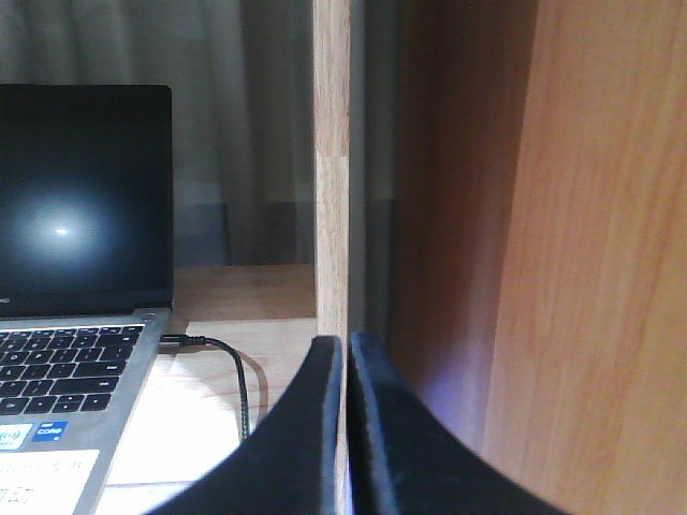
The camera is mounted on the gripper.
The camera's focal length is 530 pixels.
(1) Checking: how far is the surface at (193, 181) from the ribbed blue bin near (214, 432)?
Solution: I can't answer that: there isn't a ribbed blue bin in the photo.
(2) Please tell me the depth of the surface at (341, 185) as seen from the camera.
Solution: 27.0 cm
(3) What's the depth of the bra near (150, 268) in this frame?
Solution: I'd need a view that shows the bra, and this one doesn't.
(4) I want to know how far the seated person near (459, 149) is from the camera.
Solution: This photo doesn't show any seated person.
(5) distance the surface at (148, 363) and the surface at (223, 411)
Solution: 8.0 cm
